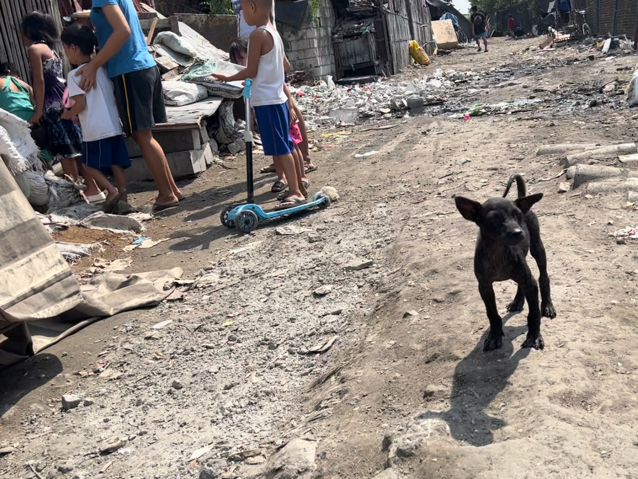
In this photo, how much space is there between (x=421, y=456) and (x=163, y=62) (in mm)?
8600

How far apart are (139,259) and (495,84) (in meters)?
10.6

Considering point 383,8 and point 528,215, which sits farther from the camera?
point 383,8

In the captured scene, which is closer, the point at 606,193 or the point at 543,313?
the point at 543,313

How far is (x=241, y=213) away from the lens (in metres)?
5.46

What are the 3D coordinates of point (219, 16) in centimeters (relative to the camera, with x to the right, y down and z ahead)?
(-214, -482, 1350)

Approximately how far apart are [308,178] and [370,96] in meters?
6.29

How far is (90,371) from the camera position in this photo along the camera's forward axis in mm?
3699

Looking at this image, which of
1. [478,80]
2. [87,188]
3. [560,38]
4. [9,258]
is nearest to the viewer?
[9,258]

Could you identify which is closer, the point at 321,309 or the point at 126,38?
the point at 321,309

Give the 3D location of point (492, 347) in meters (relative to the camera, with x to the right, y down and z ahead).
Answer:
(0.77, 0.48, 2.70)

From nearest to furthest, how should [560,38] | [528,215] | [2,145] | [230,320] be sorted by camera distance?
[528,215] → [230,320] → [2,145] → [560,38]

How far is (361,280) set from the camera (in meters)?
4.21

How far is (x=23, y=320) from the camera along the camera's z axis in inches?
132

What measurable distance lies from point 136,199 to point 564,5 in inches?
1173

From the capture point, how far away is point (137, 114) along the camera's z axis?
5.83 meters

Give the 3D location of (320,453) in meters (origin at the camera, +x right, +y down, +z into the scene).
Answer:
(0.01, 0.84, 2.44)

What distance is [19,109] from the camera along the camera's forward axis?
6.23m

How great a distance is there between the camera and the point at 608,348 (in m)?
2.60

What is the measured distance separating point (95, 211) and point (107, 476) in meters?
3.99

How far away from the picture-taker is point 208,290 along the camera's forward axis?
14.9ft

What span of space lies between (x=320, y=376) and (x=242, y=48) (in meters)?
4.37

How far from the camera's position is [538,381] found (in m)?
2.41
